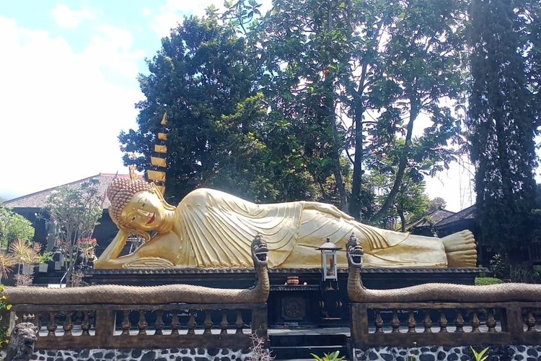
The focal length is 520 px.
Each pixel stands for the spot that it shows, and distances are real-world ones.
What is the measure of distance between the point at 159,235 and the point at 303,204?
11.0 feet

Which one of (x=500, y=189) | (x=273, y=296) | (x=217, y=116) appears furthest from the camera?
(x=217, y=116)

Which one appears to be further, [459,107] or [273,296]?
[459,107]

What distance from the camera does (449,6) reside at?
61.8 feet

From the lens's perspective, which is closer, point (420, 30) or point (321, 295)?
point (321, 295)

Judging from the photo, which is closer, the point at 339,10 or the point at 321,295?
the point at 321,295

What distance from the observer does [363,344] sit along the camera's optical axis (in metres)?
7.69

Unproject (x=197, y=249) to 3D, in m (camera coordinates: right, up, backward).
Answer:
(-1.57, -1.48, -11.09)

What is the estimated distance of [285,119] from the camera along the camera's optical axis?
64.4ft

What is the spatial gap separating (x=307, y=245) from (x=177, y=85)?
43.0 ft

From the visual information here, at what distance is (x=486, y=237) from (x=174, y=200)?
481 inches

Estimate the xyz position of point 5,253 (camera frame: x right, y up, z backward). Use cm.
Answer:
(-1159, -320, -2264)

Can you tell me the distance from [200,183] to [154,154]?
10.2 ft

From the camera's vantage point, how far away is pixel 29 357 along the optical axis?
7227 millimetres

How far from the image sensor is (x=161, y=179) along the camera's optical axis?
547 inches

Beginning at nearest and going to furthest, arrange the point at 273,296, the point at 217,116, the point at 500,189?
the point at 273,296 < the point at 500,189 < the point at 217,116

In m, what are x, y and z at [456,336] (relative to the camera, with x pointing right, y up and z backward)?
(2.81, -2.34, -7.79)

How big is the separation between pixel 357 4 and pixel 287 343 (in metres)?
15.3

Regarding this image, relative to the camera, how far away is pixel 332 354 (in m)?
7.39

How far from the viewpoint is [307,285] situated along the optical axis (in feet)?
33.8

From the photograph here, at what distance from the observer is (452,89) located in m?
19.0

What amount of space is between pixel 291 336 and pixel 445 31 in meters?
14.9

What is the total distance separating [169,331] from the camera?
9.20m
